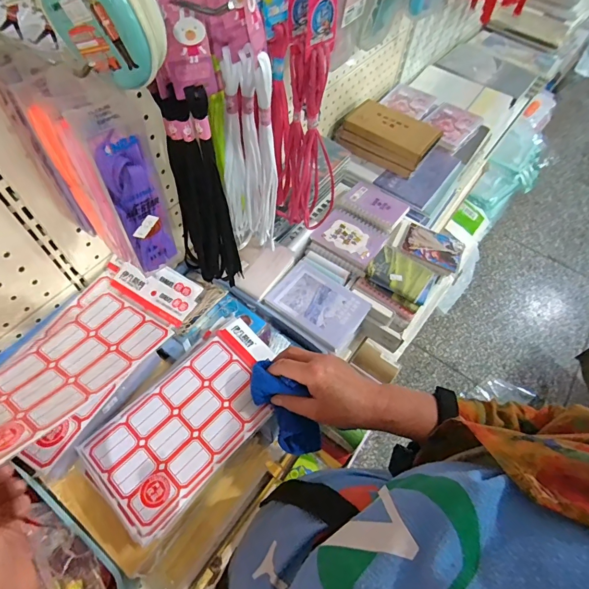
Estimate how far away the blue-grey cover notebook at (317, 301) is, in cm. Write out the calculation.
Edge pixels: (283, 277), (355, 335)
True size ≈ 14.8 cm
Size in pixels = √((355 - 283)² + (335 - 277)²) = 92 px
Focal length ≈ 370 px
Depth = focal length × true size / size in pixels = 370 × 14.8 / 92 = 59.5 cm
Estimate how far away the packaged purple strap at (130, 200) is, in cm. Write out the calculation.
Edge pixels: (110, 130), (168, 263)
True size ≈ 11.1 cm
Size in pixels = √((168 - 110)² + (263 - 130)²) = 145 px
Depth = focal length × true size / size in pixels = 370 × 11.1 / 145 = 28.3 cm
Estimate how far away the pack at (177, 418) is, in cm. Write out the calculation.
Edge pixels: (108, 502), (271, 350)
True size ≈ 27.3 cm
Size in pixels = √((271 - 108)² + (502 - 350)²) = 223 px
Depth = focal length × true size / size in pixels = 370 × 27.3 / 223 = 45.3 cm
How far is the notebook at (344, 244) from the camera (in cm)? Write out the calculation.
Edge pixels: (322, 223), (376, 254)
True size ≈ 11.3 cm
Size in pixels = √((376 - 322)² + (254 - 223)²) = 62 px
Depth = focal length × true size / size in pixels = 370 × 11.3 / 62 = 67.4 cm
